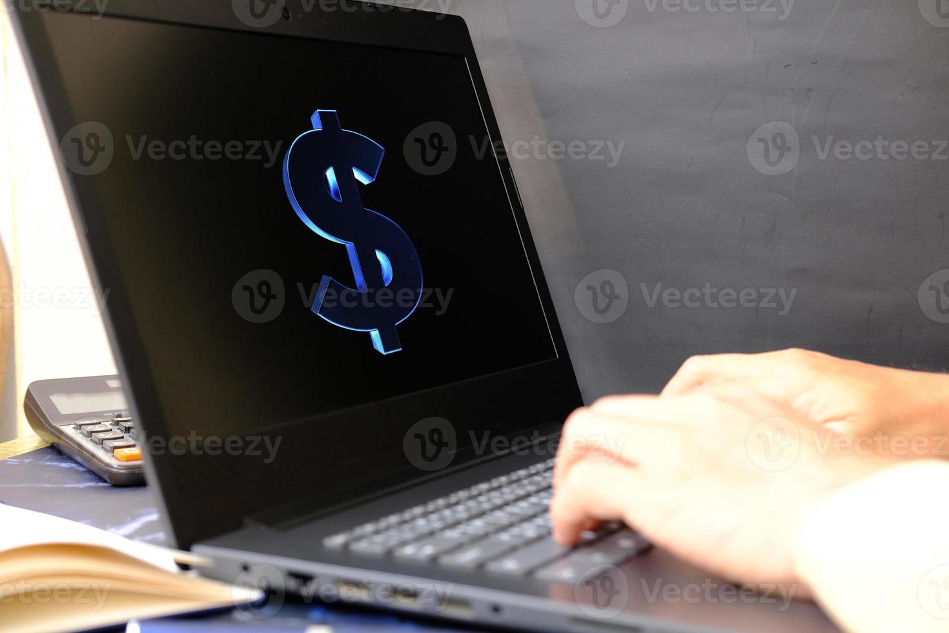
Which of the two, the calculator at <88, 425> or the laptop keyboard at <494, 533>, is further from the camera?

the calculator

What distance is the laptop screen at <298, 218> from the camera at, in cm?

roughly 62.0 centimeters

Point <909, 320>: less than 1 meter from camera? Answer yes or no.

yes

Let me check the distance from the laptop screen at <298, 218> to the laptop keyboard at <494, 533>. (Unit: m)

roughly 0.202 meters

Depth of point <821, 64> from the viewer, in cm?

roughly 84.0 centimeters

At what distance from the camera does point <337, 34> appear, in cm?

roughly 68.7 centimeters

